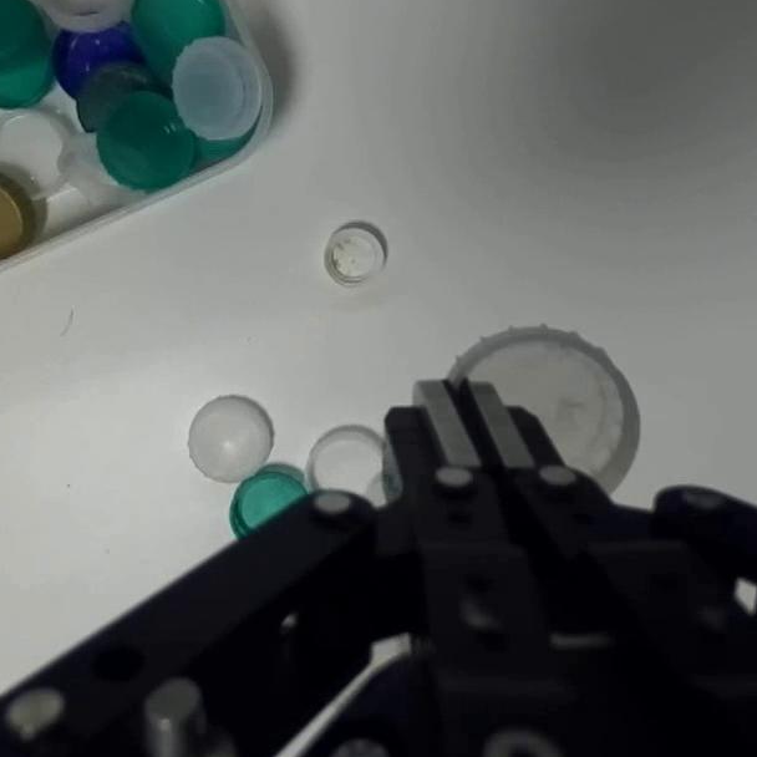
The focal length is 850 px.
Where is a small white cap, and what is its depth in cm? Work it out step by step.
Position in the image: (356, 254)
Edge pixels: (324, 253), (387, 253)
Size in the image = 387 - 324 = 63 px
Real size ≈ 2.9 cm
Depth = focal length * real size / size in the image = 850 * 2.9 / 63 = 39.1 cm
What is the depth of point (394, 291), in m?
0.400
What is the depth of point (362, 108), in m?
0.388
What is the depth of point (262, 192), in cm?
39.4
